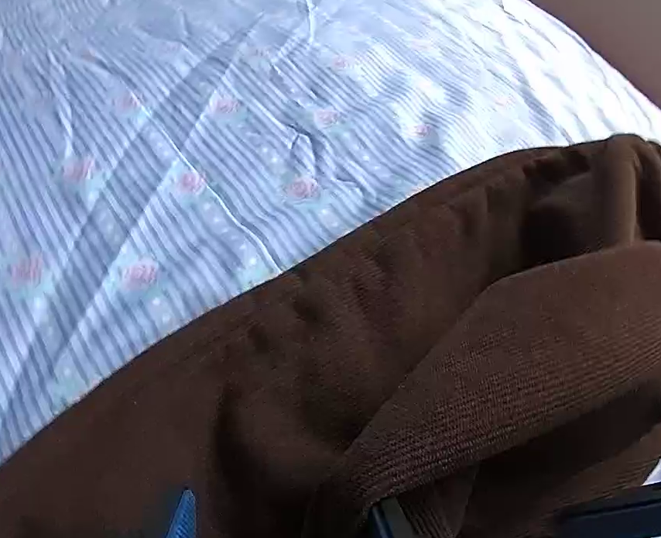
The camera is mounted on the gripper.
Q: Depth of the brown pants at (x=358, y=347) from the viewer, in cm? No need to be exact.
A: 19 cm
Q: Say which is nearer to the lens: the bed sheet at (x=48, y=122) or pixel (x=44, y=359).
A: pixel (x=44, y=359)
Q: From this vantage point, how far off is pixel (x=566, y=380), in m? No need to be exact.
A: 0.13 m
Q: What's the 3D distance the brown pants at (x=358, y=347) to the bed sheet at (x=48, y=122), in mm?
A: 234 mm
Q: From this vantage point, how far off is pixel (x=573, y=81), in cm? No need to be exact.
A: 42 cm
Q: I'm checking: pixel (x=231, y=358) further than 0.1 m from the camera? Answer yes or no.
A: yes
